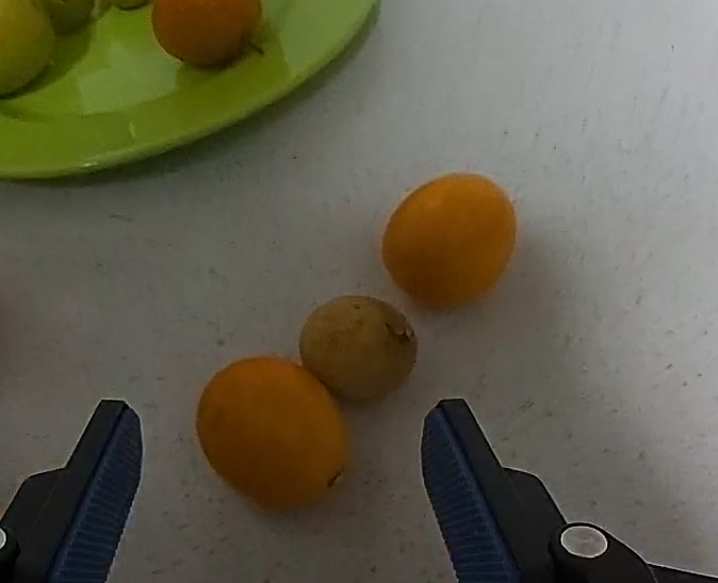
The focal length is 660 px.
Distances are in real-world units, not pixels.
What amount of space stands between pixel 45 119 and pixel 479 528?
0.211m

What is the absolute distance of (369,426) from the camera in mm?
162

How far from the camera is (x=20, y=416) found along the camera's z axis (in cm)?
16.4

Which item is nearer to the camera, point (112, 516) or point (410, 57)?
point (112, 516)

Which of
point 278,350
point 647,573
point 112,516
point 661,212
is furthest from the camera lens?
point 661,212

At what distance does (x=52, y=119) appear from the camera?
0.217 metres

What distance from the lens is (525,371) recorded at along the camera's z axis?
168mm

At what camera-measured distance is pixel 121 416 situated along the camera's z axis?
108 millimetres

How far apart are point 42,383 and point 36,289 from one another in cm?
3.4

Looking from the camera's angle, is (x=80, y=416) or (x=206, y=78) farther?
(x=206, y=78)

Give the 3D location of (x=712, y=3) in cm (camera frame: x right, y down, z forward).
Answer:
(17.4, -13.1, 26.0)

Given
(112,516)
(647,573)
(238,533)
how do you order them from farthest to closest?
(238,533)
(112,516)
(647,573)

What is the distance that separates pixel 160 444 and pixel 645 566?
0.401 ft

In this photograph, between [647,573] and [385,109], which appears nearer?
[647,573]

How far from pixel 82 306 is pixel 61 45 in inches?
5.39

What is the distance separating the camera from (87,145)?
0.197 meters

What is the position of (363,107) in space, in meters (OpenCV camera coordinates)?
(0.002, -0.064, 0.224)

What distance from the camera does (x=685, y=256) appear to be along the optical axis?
185 mm

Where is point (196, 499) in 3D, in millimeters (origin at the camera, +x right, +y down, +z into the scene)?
(-39, 51, 152)

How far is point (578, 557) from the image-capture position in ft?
0.252

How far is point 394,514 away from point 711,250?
12.5cm

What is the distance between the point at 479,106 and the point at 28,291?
164mm

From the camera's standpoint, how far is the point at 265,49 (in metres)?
0.224
